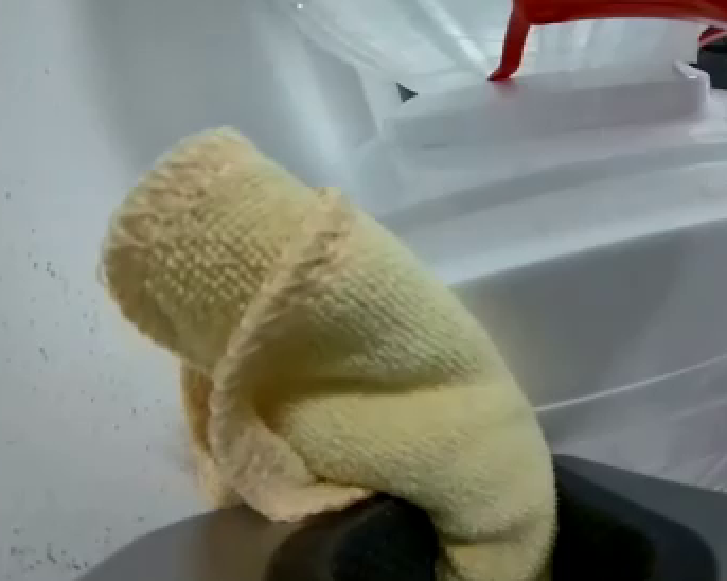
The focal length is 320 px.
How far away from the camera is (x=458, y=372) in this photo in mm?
67

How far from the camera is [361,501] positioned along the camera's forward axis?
0.068m

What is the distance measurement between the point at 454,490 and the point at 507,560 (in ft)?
0.100

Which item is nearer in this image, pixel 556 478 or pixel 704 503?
pixel 704 503

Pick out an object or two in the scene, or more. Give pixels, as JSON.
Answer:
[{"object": "folded yellow cloth", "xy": [329, 357]}]

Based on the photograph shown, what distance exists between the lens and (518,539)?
6.2 cm

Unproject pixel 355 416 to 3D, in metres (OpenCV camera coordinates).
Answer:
(-0.003, 0.026, 0.066)

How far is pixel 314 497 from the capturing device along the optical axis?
69 mm

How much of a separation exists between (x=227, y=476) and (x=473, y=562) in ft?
0.211

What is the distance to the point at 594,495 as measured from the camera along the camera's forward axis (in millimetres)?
54

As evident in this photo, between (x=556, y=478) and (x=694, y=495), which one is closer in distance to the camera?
(x=694, y=495)

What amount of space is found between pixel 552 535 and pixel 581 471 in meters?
0.020

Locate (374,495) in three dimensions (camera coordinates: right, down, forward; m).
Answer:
(0.000, 0.048, 0.069)

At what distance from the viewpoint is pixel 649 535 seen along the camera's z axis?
3.5 centimetres

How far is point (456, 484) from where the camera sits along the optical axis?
0.201 feet

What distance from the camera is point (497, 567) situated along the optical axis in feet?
0.204

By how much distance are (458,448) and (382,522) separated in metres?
0.026
